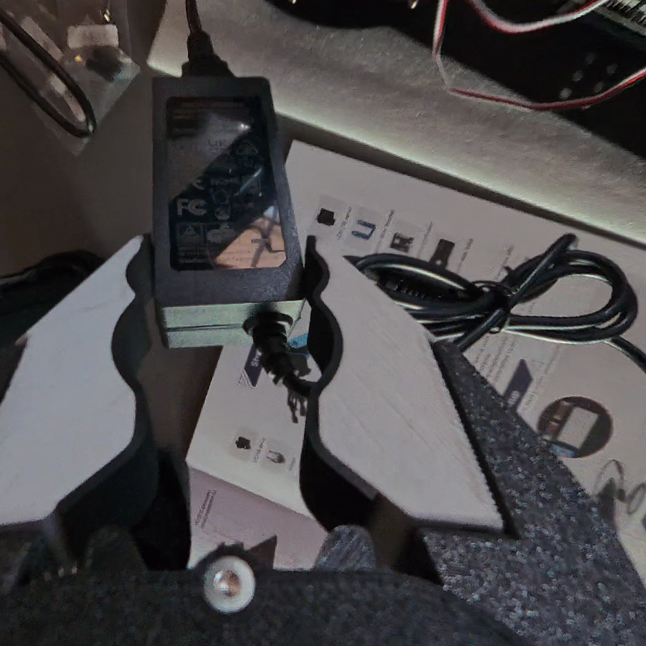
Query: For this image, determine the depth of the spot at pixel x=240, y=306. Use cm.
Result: Roughly 13.2 cm
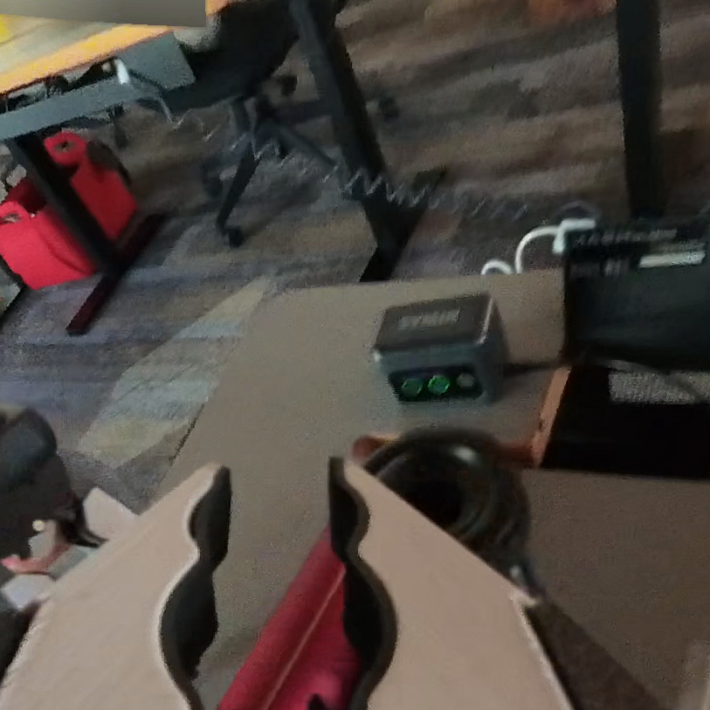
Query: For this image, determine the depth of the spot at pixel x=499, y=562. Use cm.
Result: Roughly 19.9 cm
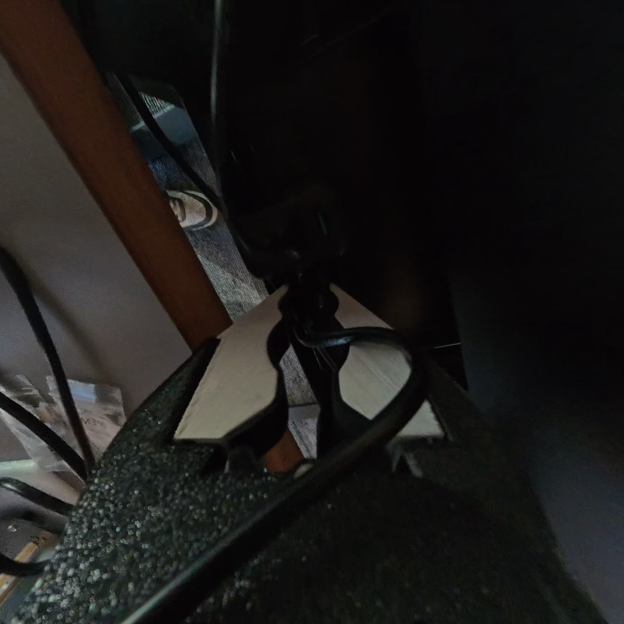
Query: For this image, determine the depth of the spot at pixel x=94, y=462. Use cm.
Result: Roughly 13.4 cm
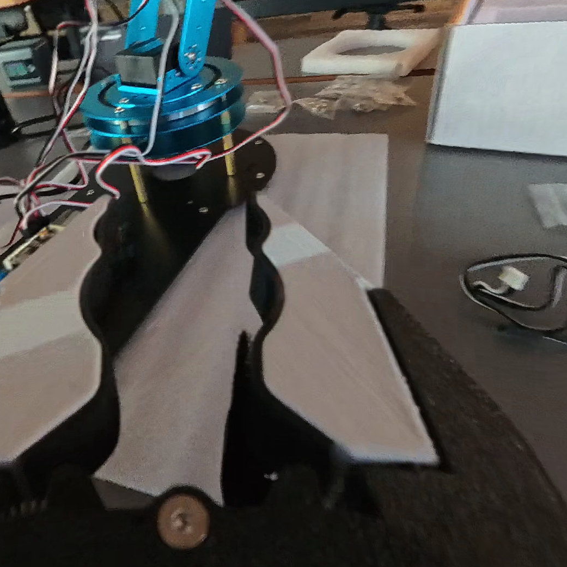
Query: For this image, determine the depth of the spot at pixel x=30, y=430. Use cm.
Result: Roughly 6.1 cm
